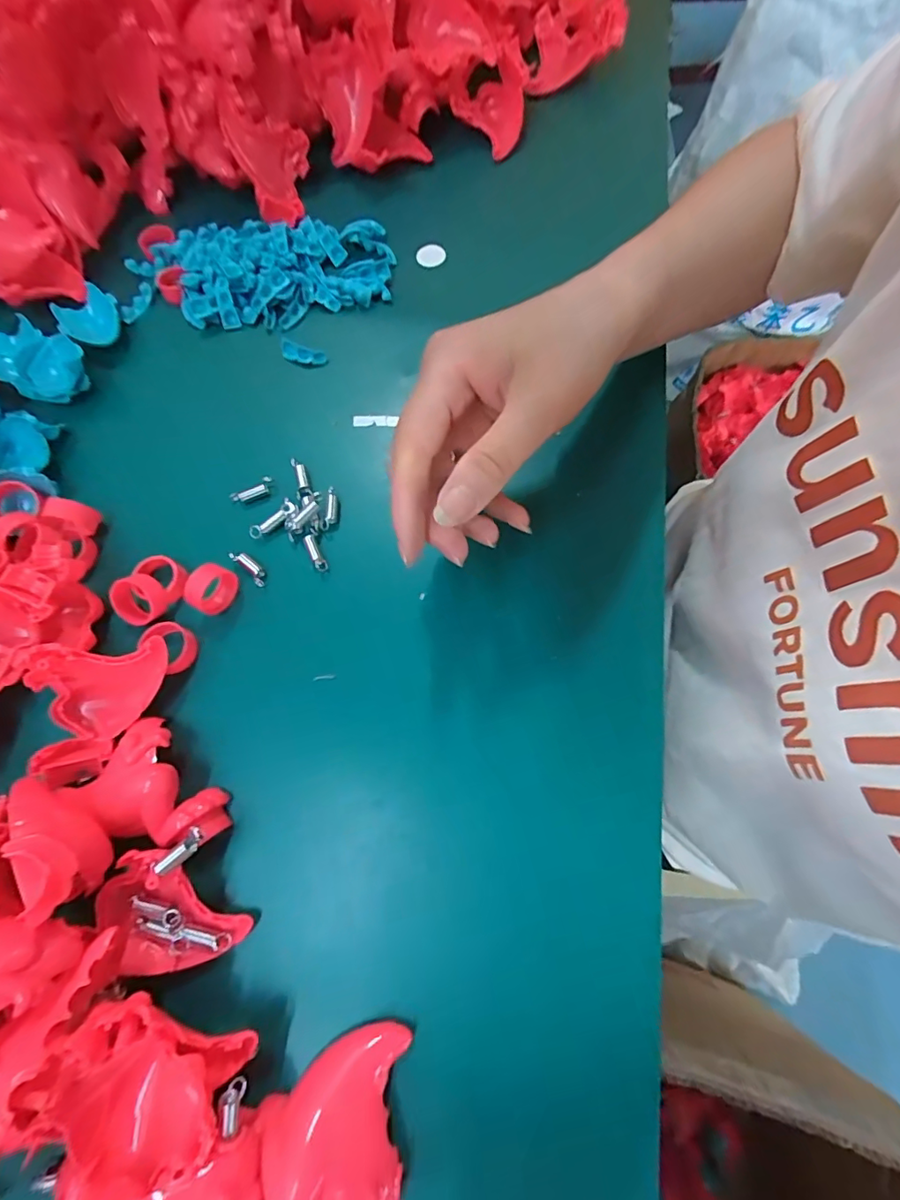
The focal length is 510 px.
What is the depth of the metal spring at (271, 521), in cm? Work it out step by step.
Endpoints: (252, 538), (295, 503)
Real size ~ 3.1 cm
Size in the image = sqrt((295 - 252)**2 + (538 - 503)**2) = 55 px
Depth = focal length * real size / size in the image = 510 * 3.1 / 55 = 28.7 cm
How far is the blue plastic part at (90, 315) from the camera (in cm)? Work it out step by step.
Endpoints: (52, 313), (120, 313)
Real size ~ 4.4 cm
Size in the image = 120 - 52 = 68 px
Depth = focal length * real size / size in the image = 510 * 4.4 / 68 = 33.0 cm
